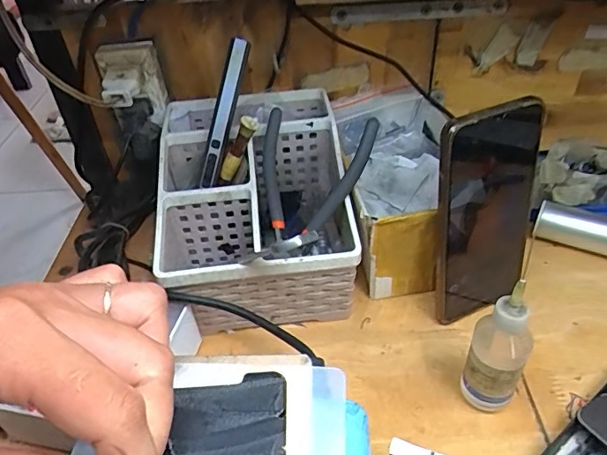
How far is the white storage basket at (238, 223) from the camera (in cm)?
44.1
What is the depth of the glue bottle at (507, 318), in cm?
30.7
